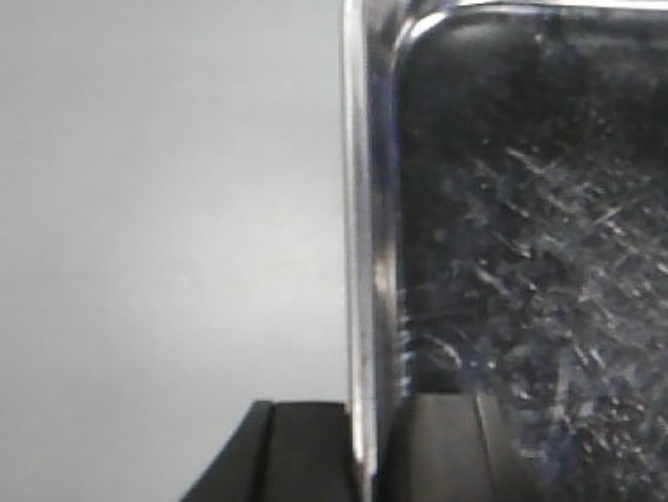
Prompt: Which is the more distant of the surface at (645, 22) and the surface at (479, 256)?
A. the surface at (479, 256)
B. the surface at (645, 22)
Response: B

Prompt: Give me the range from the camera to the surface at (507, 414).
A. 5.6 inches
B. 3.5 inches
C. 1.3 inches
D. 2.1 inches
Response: A

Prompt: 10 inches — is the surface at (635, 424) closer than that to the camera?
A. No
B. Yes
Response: B

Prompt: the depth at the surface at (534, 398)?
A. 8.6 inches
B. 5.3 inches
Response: B

